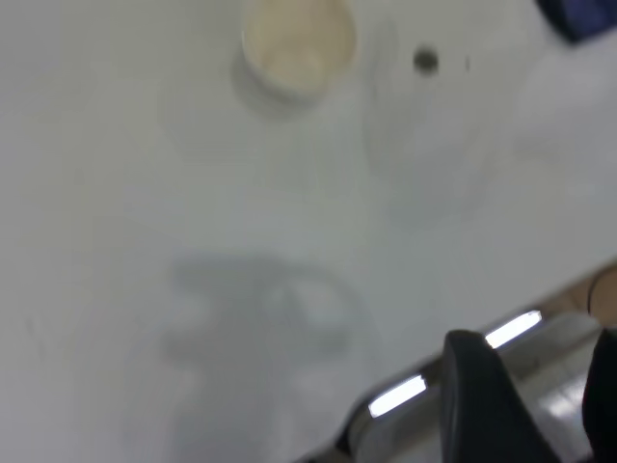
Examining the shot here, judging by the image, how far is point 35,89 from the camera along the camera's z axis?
0.547 meters

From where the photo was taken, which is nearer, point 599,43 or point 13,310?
point 13,310

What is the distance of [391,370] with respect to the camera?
1.867 ft

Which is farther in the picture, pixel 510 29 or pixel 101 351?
pixel 510 29

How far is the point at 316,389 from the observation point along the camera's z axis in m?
0.562

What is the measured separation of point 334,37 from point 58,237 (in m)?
0.316

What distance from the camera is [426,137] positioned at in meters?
0.579

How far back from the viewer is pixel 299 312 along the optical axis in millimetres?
562

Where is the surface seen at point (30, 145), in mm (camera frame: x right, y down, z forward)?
(-260, -85, 545)

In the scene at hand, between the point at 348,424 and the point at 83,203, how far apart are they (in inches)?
12.73

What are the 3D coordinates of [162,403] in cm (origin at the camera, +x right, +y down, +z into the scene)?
(-14.1, 15.2, 54.8)

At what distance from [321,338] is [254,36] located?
0.954 ft

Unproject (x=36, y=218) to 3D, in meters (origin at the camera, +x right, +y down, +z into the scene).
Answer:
(-0.254, -0.018, 0.543)

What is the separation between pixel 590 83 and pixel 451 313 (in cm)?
26.9

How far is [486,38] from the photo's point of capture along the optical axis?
58.7cm

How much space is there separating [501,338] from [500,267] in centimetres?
6.8

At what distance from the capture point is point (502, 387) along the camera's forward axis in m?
0.100

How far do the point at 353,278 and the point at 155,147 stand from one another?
22.4 centimetres

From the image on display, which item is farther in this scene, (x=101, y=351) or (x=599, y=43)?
(x=599, y=43)

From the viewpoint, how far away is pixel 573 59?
0.595 m

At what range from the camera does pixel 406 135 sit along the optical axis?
57.7 cm
